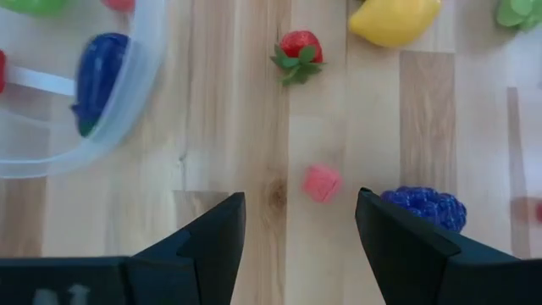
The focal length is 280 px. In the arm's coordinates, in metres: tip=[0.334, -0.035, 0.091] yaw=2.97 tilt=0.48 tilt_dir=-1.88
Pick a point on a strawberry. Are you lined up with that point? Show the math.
Strawberry: at (298, 58)
Where the gripper would land: (279, 197)
Gap right in the picture ≈ 0.010 m
Gap up in the picture ≈ 0.093 m
Picture right, in the arm's axes = (cos(yaw), sin(yaw)) = (cos(2.97), sin(2.97)) = (-0.985, 0.171)
Picture up, in the arm's axes = (-sin(yaw), cos(yaw)) = (-0.171, -0.985)
Move = gap right × picture right + gap up × picture up = 0.010 × (-0.985, 0.171) + 0.093 × (-0.171, -0.985) = (-0.026, -0.090) m
Target = tip + move = (0.334, -0.035) + (-0.026, -0.090) = (0.308, -0.125) m
Length of the move = √((-0.026)² + (-0.090)²) = 0.094 m
Lined up (within 0.02 m)? 0.094 ≥ 0.02, so no
